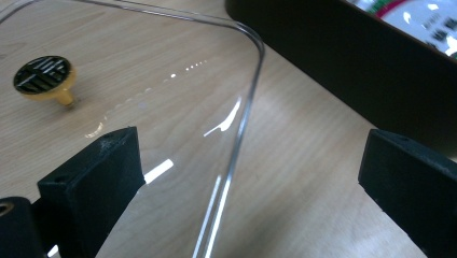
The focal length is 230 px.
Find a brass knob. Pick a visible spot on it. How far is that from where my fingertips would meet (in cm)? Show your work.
Where the fingertips would meet: at (248, 144), depth: about 11.4 cm
Brass knob: at (44, 77), depth: about 14.0 cm
Ahead = object depth - fingertip depth = 14.0 - 11.4 = 2.6 cm
Right of the fingertips: about -12.1 cm
Down from the fingertips: about -3.9 cm
Total distance = sqrt(ahead^2 + right^2 + down^2) = sqrt(2.6^2 + (-12.1)^2 + (-3.9)^2) = 13.0 cm
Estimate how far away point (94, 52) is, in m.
0.20
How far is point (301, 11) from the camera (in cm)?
16.1
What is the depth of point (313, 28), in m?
0.16
